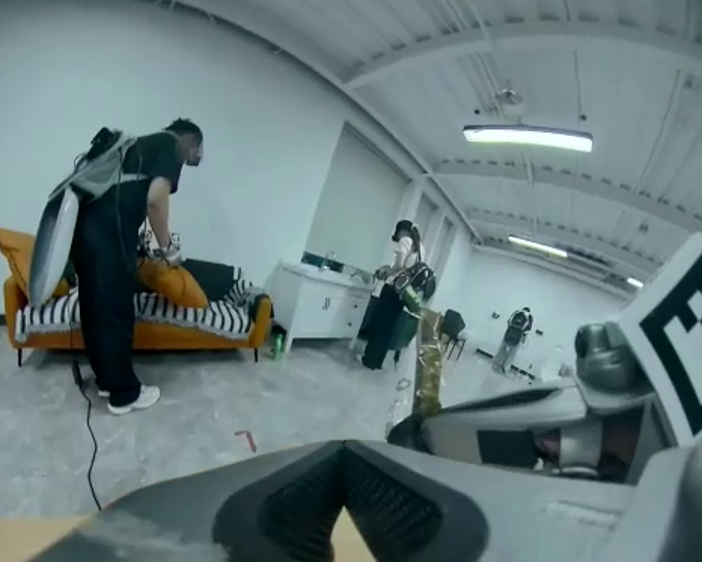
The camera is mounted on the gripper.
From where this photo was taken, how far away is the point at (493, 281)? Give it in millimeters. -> 4791
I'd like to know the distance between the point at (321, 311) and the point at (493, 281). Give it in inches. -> 173.1
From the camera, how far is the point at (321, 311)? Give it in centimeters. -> 213.8
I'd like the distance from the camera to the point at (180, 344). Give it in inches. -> 45.1
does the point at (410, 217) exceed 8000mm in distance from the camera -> No
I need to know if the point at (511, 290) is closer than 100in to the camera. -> No
